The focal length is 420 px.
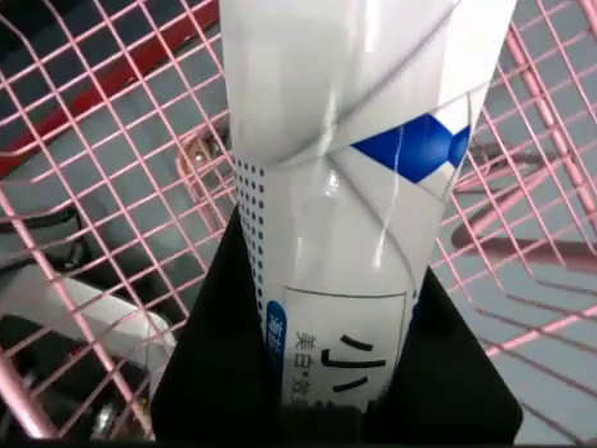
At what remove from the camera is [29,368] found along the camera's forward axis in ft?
2.296

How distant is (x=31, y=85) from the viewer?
2.432 feet

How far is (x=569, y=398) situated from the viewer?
1009 millimetres

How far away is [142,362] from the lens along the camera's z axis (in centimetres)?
68.0

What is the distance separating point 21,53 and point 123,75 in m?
0.184

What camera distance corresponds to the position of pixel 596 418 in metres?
1.018

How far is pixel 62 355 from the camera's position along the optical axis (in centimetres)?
67.8

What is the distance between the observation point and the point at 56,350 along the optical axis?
67.6 cm

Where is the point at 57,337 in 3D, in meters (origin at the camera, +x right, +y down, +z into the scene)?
(-0.401, 0.189, 0.675)

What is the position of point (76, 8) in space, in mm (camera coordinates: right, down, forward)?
(-400, -389, 730)

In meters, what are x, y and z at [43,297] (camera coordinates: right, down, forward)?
(-0.416, 0.120, 0.659)

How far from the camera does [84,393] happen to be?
706 millimetres

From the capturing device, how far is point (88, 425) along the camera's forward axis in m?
0.721

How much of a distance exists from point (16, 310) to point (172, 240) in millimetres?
325

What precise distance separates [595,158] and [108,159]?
101.7cm
